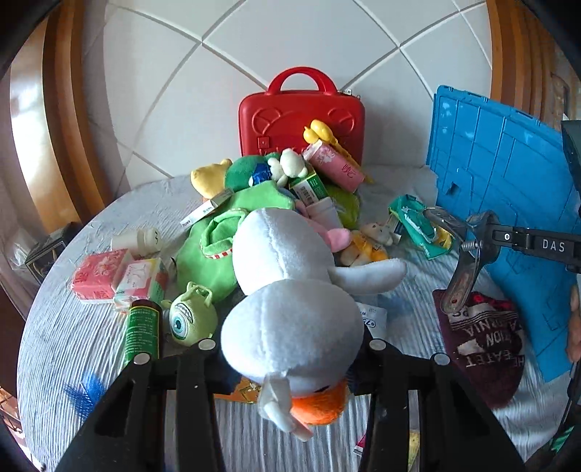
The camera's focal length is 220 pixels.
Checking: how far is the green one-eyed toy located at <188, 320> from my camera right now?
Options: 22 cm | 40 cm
22 cm

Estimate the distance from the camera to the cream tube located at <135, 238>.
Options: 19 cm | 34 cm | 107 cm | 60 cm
34 cm

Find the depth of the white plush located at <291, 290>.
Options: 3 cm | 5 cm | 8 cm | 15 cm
8 cm

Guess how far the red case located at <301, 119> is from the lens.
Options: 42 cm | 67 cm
42 cm

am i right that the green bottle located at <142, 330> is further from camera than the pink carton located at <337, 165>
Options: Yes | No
No

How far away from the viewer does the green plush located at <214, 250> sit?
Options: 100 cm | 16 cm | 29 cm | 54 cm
29 cm

